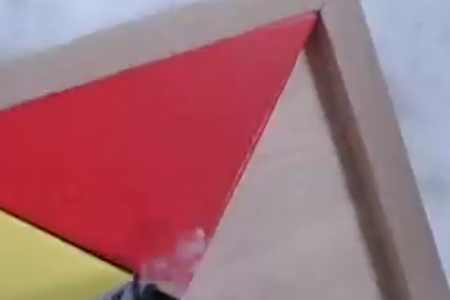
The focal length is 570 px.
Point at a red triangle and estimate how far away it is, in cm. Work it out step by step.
Pixel: (124, 162)
Edge pixels: (101, 78), (158, 256)
Span in pixels = sqrt((158 - 101)^2 + (256 - 78)^2) = 187 px
Actual span ≈ 3.8 cm
Depth = focal length * actual span / span in pixels = 570 * 3.8 / 187 = 11.6 cm
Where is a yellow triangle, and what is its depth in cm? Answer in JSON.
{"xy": [3, 281], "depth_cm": 11.3}
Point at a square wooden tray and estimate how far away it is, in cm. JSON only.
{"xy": [318, 270], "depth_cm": 12.6}
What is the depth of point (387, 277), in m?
0.12
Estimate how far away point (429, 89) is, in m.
0.13
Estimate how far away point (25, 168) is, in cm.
11.3
